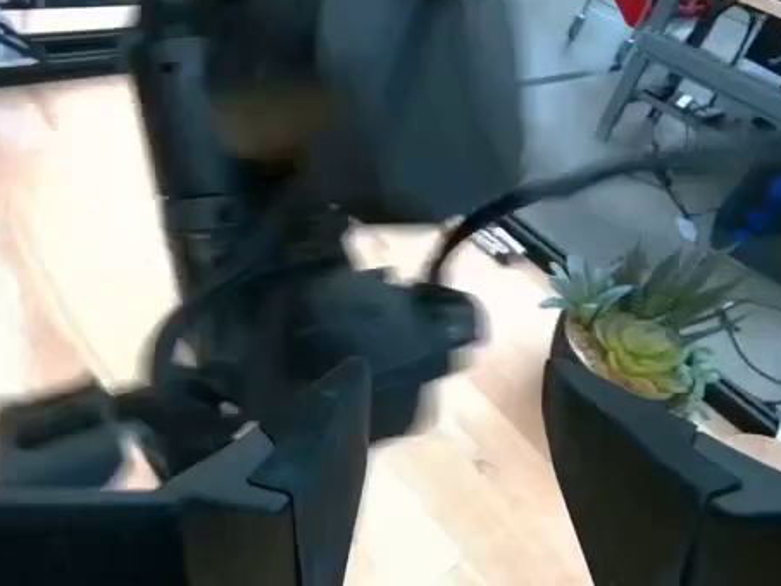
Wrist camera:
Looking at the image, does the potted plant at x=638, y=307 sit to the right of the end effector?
Yes

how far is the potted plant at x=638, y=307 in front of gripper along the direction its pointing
25.9 cm

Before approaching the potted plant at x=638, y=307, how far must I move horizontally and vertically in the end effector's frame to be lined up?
Right by 15.0 cm, down by 9.9 cm

